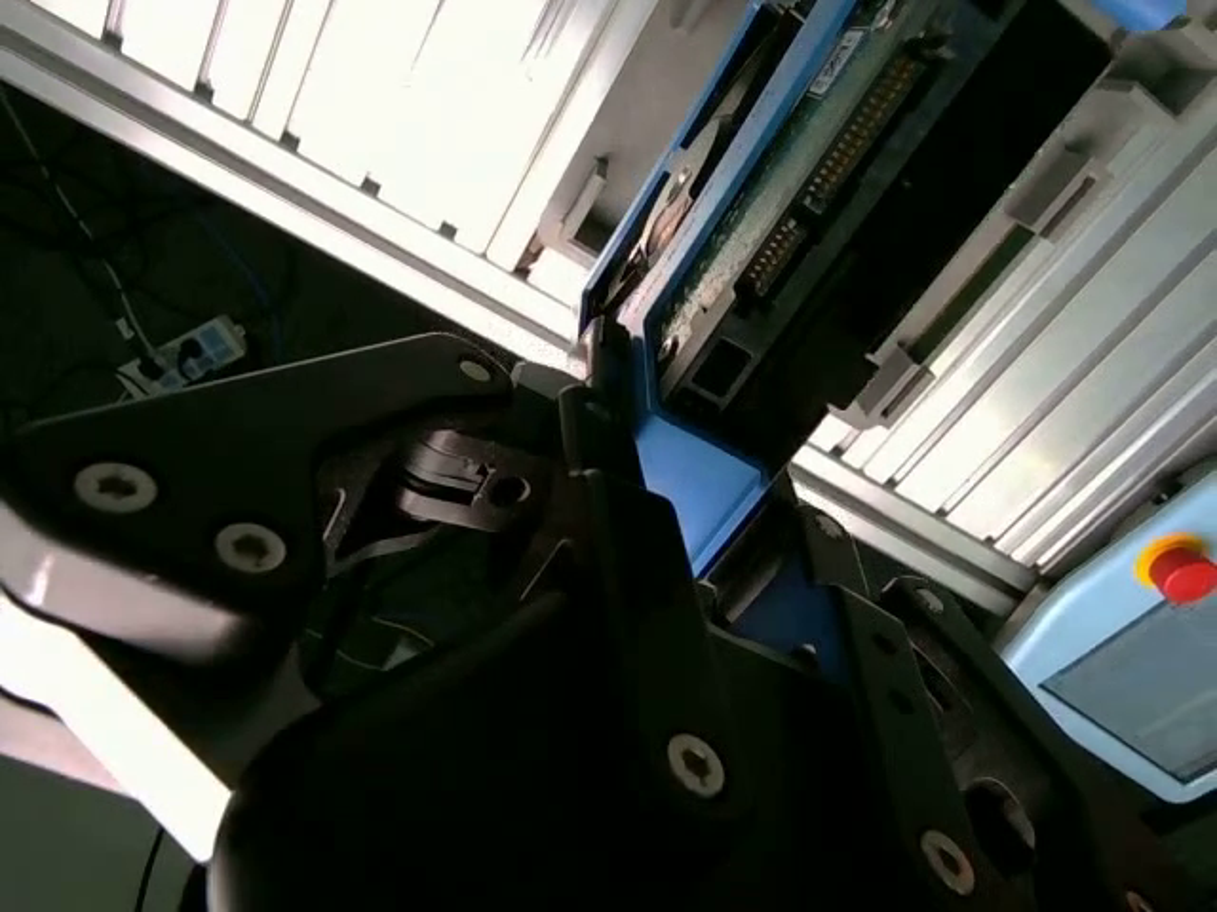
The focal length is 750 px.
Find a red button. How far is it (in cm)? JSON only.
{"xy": [1181, 570], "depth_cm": 39.7}
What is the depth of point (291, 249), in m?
1.206
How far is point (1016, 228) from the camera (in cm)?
34.9
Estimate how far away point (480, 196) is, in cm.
35.5
